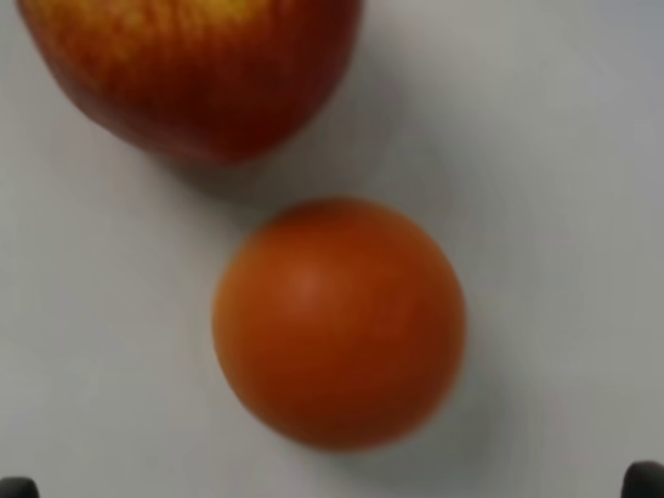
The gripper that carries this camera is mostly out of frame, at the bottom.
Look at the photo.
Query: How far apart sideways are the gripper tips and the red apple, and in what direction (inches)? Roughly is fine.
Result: 1 to the left
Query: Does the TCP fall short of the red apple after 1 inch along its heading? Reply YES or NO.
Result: YES.
